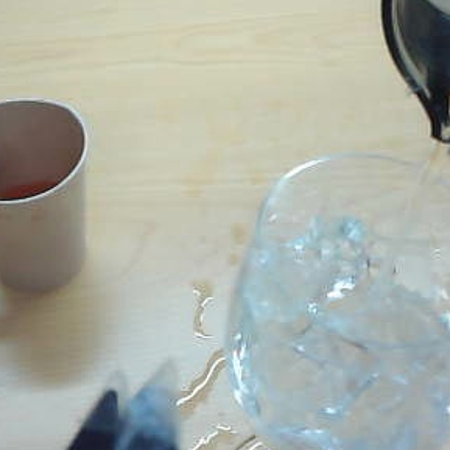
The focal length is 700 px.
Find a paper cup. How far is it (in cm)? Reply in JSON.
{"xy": [27, 214], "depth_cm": 34.4}
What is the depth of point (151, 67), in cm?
55.5
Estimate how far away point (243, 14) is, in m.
0.609
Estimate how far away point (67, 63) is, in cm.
55.7
